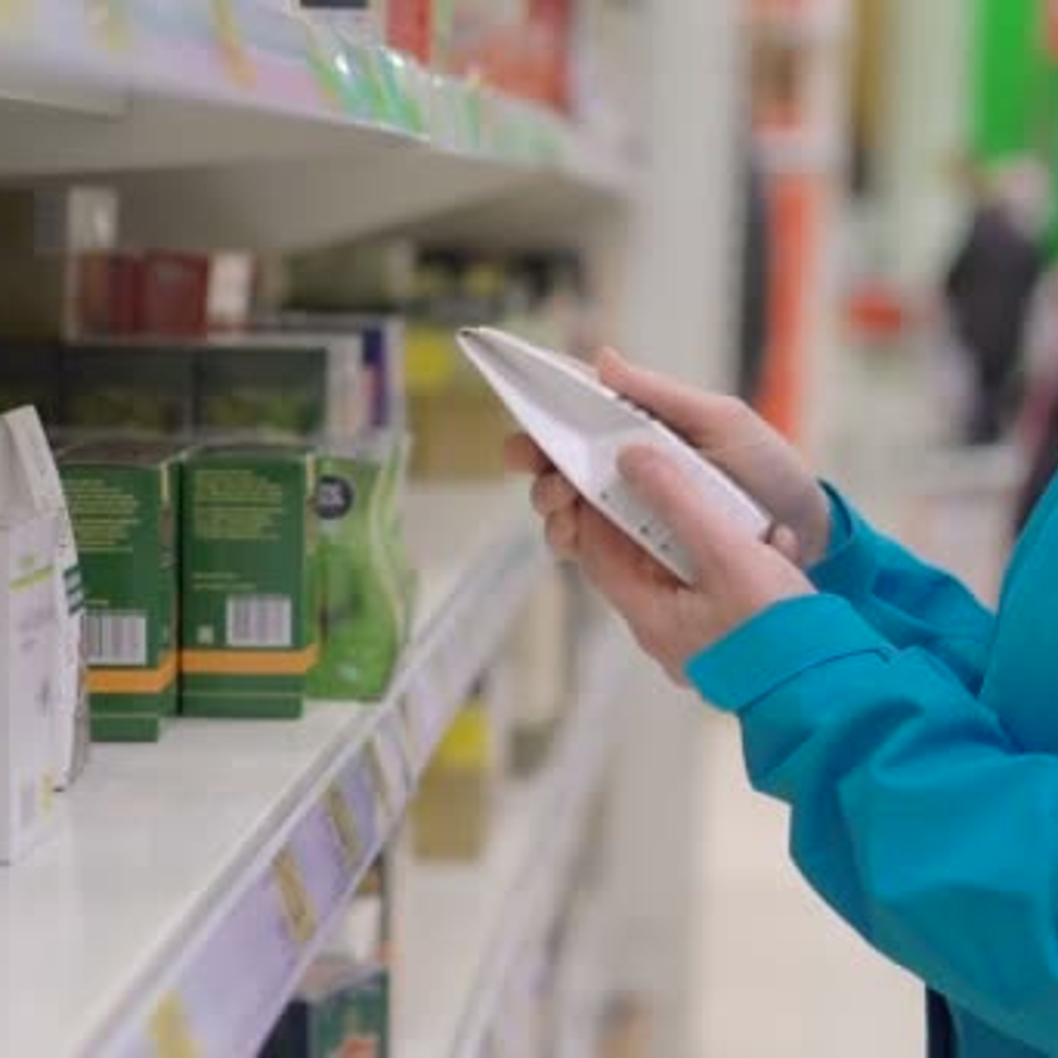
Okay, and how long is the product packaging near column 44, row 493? Approximately 0.17 m.
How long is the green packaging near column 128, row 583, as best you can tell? I'd put the green packaging near column 128, row 583 at 0.15 m.
